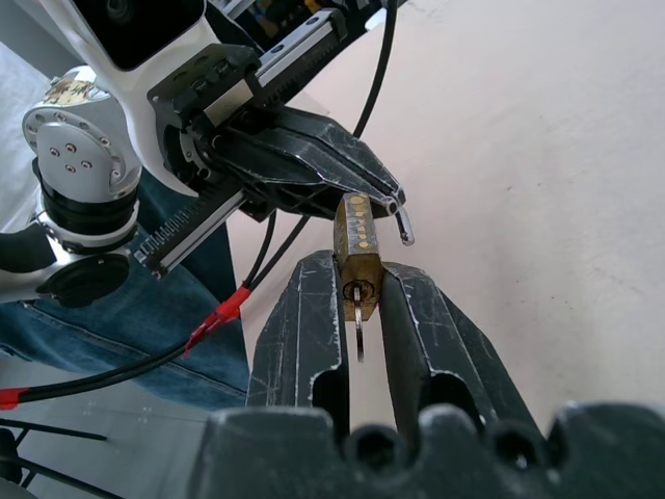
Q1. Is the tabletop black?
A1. No, the tabletop is a pale, whitish colour.

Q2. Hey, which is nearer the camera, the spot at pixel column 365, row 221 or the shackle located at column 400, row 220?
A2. spot at pixel column 365, row 221

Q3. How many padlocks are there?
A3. There is one padlock.

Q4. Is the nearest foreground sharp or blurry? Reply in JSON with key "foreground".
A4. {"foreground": "blurry"}

